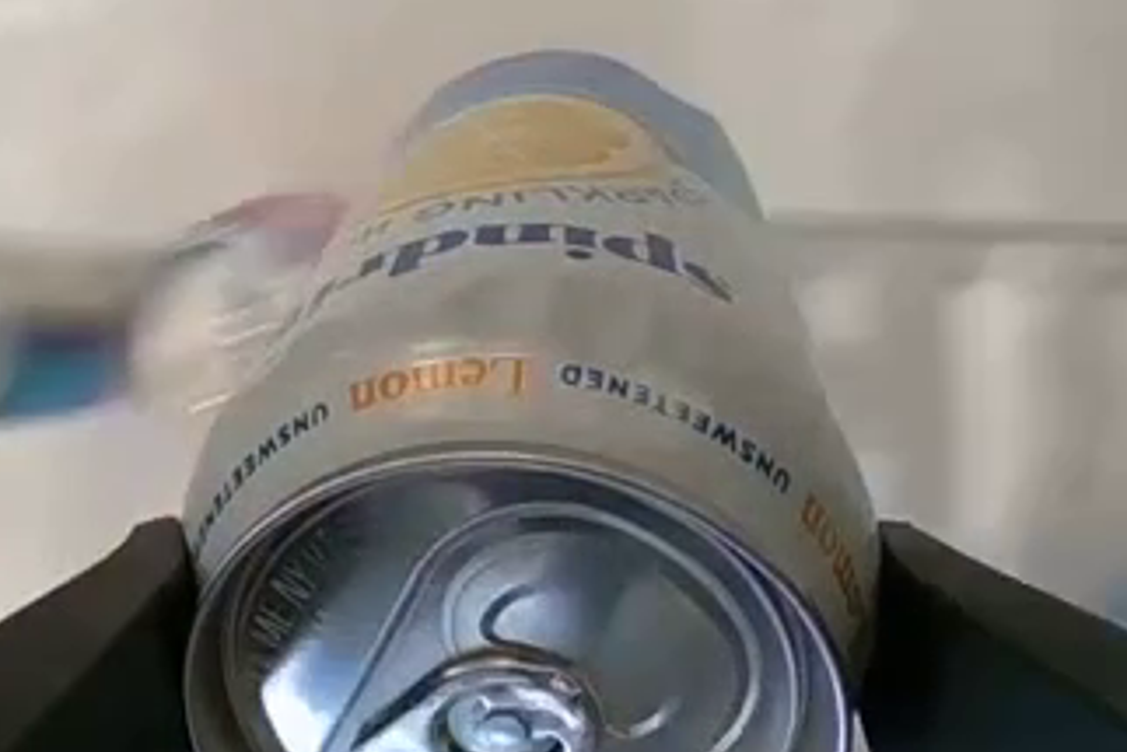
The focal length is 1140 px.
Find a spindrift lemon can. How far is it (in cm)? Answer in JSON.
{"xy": [523, 585], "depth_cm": 9.0}
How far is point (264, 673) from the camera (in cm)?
9.6
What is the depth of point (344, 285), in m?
0.106
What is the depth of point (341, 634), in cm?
9.4
